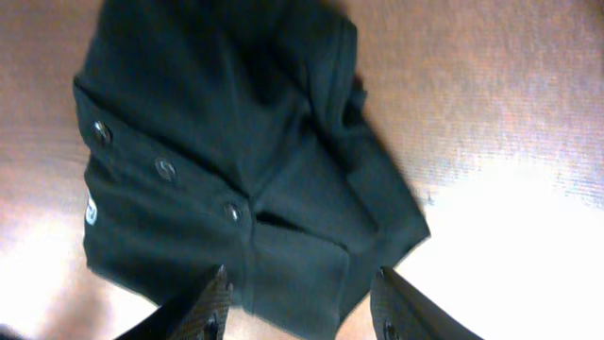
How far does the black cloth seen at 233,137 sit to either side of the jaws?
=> left 4.0 cm
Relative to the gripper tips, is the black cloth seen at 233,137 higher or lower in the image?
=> higher
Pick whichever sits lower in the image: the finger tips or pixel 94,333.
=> pixel 94,333
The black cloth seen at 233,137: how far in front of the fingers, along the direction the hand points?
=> around 10.3 cm
